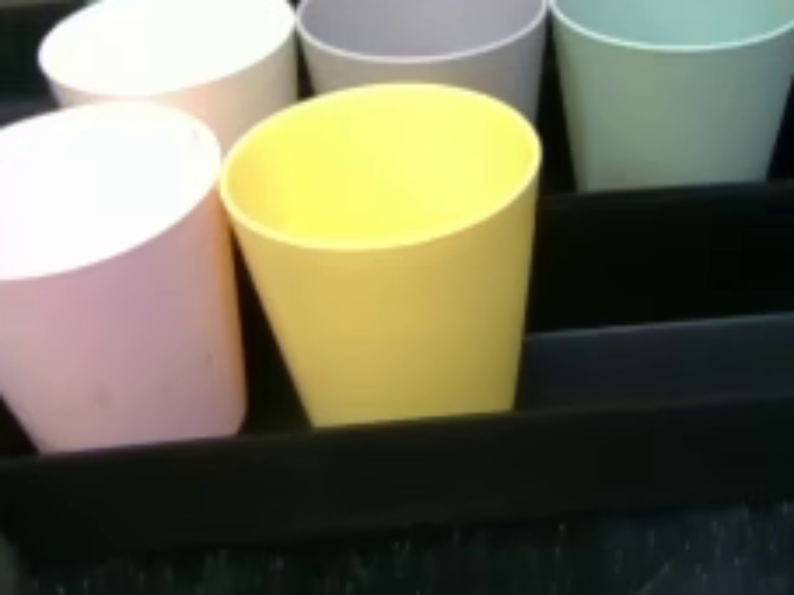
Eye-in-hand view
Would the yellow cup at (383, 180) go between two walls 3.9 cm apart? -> no
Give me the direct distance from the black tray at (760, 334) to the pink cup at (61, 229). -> approximately 20.0 cm
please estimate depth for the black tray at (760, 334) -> approximately 33.6 cm
